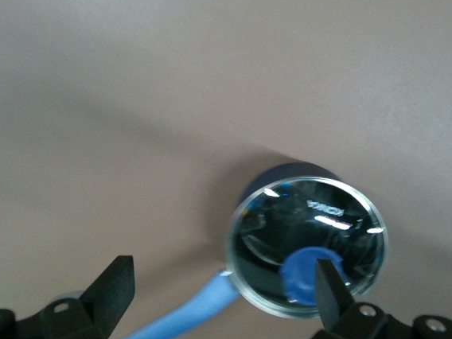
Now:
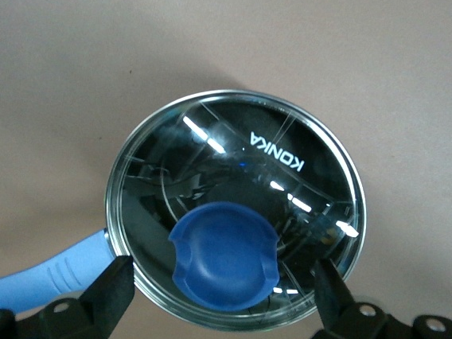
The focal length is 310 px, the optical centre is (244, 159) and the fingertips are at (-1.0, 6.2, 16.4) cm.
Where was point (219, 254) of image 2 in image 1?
[308, 275]
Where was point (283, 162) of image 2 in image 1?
[330, 213]
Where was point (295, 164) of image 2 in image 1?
[338, 212]
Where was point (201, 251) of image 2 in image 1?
[300, 277]
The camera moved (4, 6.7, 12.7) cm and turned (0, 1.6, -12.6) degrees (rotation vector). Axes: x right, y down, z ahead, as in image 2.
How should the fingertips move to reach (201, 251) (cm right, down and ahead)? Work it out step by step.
Match in image 1: (300, 277)
Lens distortion: small
Corrected for the turn = (300, 277) rotated by (0, -1.6, 12.6) degrees = (264, 285)
Disparity in x = 264 - 201 = 63 px
Pixels from centre = 264 - 244 = 20 px
Depth = (focal length × move right - pixels from centre × move ahead) / disparity = (310 × 4 - 20 × 12.7) / 63 = (1240 - 254) / 63 = 986 / 63 = 15.7 cm
Right of the camera = (x - centre x) × depth / focal length = (201 - 244) × 15.7 / 310 = -2.2 cm
Down from the camera = (y - centre y) × depth / focal length = (251 - 159) × 15.7 / 310 = 4.7 cm
From the fingertips = (right, down, depth) - fingertips = (-2.2, 4.7, 15.7) - (-1.0, 6.2, 16.4) = (-1.2, -1.5, -0.7) cm
Is that point where the fingertips would close? maybe
